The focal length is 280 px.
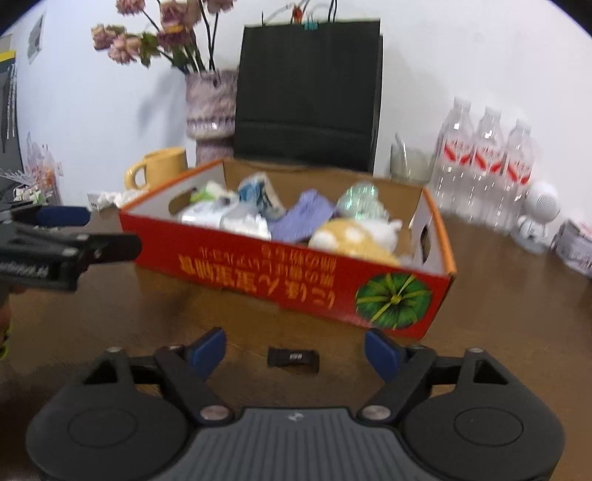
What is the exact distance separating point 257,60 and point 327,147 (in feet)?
0.686

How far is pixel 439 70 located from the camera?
1.180 ft

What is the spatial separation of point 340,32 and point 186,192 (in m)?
0.347

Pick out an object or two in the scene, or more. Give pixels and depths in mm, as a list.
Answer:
- red box [289,259]: 209 mm
- counter [500,315]: 243 mm

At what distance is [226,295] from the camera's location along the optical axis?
255mm

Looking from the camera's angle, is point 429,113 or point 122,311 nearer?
point 122,311

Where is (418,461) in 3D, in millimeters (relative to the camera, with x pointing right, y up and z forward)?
(23, -37, 39)

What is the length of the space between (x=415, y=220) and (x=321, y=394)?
0.285 meters

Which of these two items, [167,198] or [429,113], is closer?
[167,198]

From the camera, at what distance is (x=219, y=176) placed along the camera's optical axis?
0.427 metres

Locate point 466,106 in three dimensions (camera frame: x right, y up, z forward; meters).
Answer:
(0.293, 0.277, 0.349)

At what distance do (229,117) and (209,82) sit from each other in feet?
0.284

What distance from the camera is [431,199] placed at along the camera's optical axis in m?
0.307

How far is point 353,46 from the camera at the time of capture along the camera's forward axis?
0.315m

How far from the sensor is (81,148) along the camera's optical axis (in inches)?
34.25

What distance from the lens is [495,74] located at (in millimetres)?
310

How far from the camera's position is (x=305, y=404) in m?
0.168

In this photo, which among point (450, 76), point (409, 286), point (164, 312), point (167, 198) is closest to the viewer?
point (409, 286)
